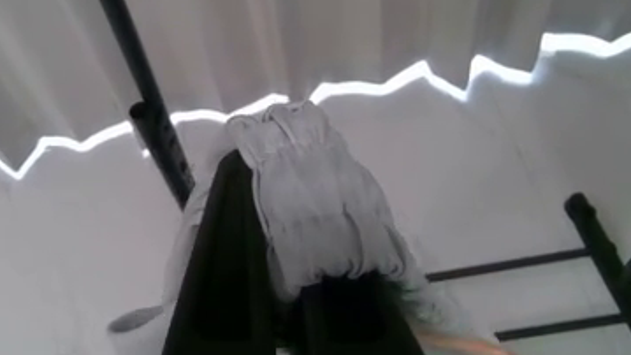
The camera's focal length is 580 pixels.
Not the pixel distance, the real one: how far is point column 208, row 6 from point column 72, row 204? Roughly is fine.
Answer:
0.6 m
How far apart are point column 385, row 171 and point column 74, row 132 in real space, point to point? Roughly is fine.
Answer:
0.8 m
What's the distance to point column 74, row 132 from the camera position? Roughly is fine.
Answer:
1.5 m
